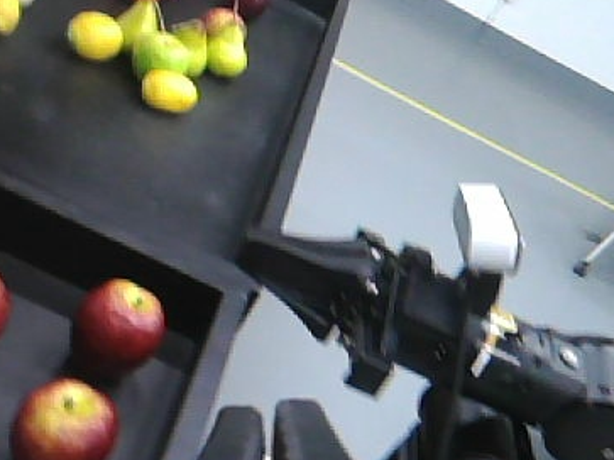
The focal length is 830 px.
closer to viewer point (254, 443) vs point (323, 281): point (254, 443)
point (66, 100) camera depth: 105.0 cm
farthest of point (197, 379) and point (19, 43): point (19, 43)
depth to point (288, 273): 48.2 cm
